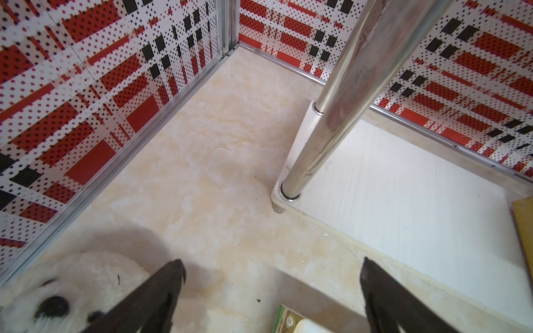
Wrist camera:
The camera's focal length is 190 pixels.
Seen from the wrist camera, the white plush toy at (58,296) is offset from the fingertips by 16.5 centimetres to the left.
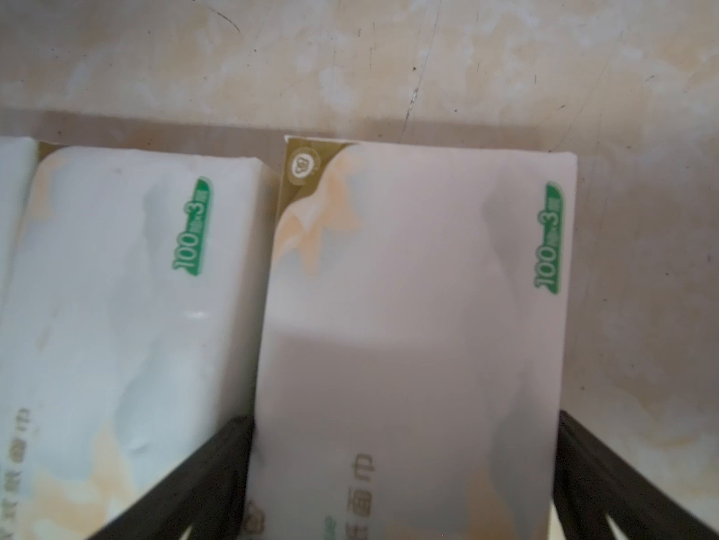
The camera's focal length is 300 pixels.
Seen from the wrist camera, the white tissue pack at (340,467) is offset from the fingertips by 1.5 centimetres to the left.
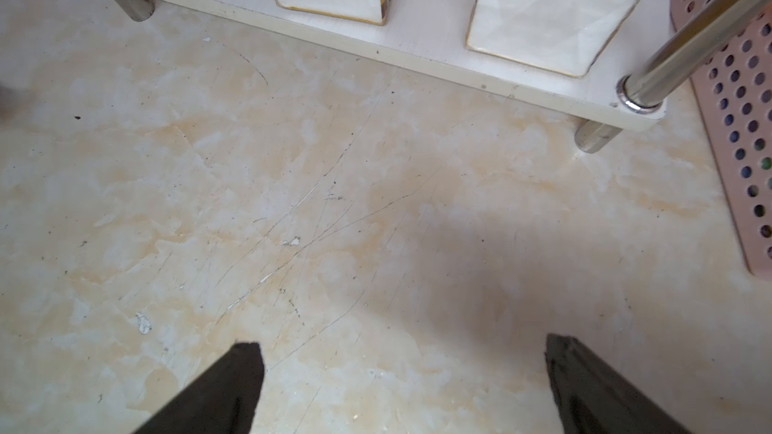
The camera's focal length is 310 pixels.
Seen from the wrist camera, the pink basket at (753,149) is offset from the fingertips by 27.0 centimetres to the right.
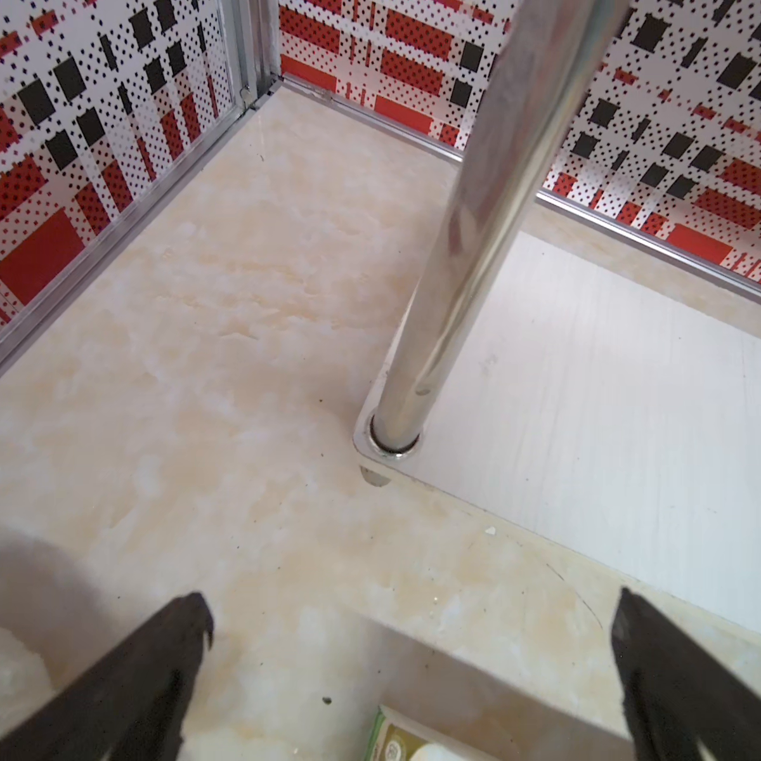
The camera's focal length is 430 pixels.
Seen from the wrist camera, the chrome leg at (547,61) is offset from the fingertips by 2.3 centimetres to the right.
